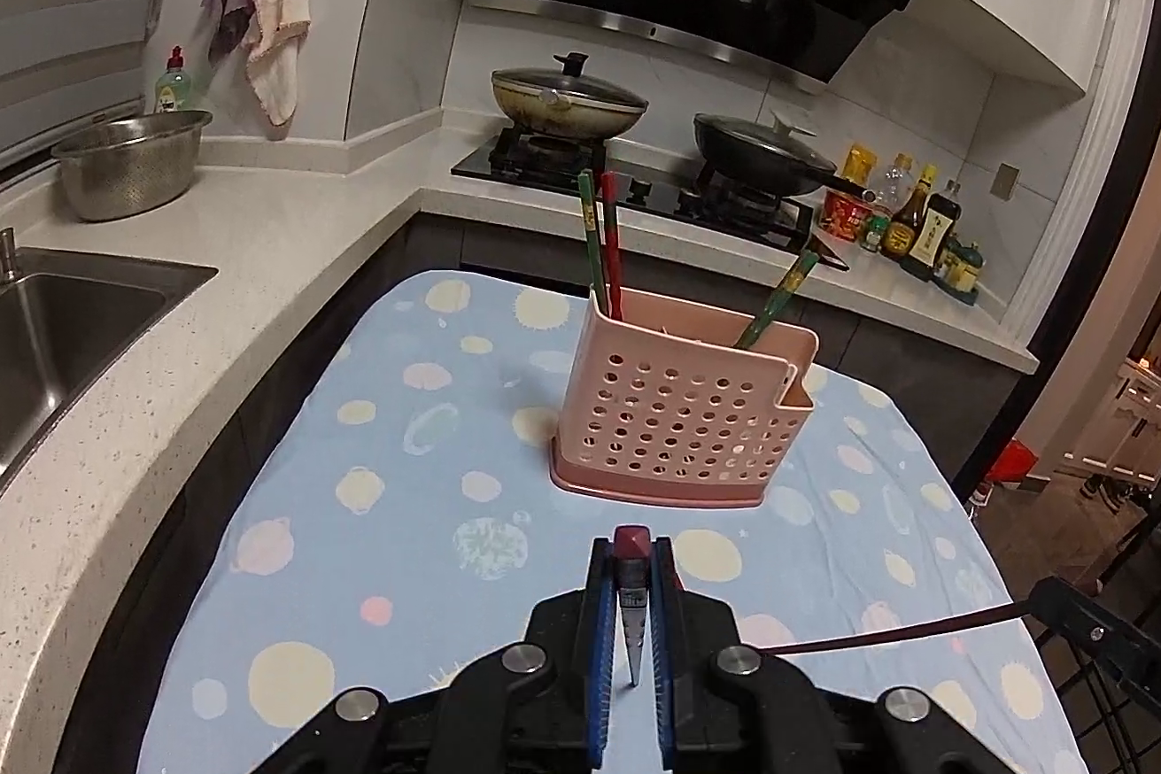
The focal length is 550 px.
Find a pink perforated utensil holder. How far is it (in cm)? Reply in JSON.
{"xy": [672, 417], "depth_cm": 37.8}
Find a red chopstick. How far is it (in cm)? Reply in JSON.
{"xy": [608, 177], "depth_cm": 33.4}
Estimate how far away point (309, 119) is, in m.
0.650
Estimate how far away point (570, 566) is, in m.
0.350
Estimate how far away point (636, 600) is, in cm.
11.8
